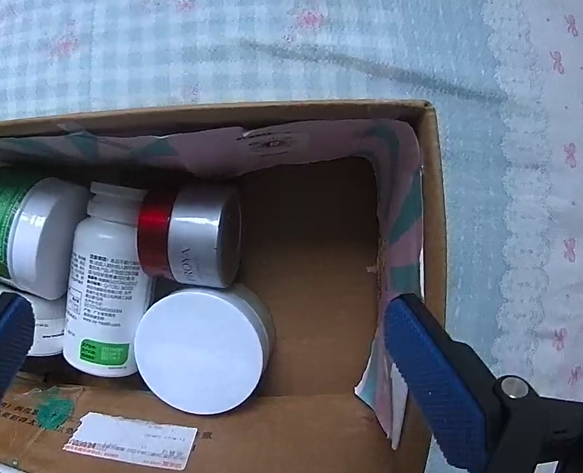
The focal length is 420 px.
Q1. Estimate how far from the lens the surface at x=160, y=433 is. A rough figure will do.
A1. The surface at x=160, y=433 sits about 19 centimetres away.

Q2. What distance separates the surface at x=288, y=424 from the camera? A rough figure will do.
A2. About 20 centimetres from the camera.

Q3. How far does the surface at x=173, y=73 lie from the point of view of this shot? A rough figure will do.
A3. I'd estimate 22 centimetres.

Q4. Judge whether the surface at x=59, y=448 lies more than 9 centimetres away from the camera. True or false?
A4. True

